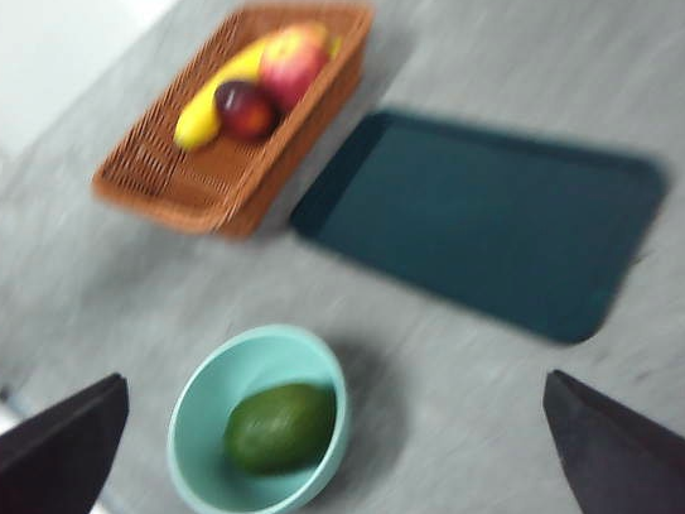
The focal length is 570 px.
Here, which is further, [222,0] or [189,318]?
[222,0]

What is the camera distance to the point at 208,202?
1.798ft

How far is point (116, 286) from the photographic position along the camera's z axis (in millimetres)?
540

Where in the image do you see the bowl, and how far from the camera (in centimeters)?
(202, 422), 38.1 centimeters

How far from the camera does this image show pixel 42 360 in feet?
1.704

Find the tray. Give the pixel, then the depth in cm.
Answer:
[490,236], 42.3 cm

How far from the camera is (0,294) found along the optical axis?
23.42 inches

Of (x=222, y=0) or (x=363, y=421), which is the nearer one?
(x=363, y=421)

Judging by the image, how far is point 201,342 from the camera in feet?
1.533

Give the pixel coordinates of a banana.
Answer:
[198,121]

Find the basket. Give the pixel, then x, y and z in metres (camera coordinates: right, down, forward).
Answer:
(197, 177), at (-0.147, -0.081, 0.574)

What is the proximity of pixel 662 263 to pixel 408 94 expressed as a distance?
0.913 ft

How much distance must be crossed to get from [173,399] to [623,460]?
0.402 meters

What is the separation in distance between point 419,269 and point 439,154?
0.116 metres

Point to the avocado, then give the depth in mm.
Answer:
(281, 427), 349 mm

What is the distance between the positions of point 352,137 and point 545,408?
43.9cm

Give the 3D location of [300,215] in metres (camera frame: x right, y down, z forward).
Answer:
(-0.037, -0.037, 0.501)

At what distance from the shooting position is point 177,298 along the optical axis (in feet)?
1.653

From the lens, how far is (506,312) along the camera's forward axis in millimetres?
384

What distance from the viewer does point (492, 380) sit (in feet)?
1.203

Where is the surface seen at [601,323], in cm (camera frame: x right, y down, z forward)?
(16.3, 4.2, 36.2)

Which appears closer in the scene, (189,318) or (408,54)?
(189,318)
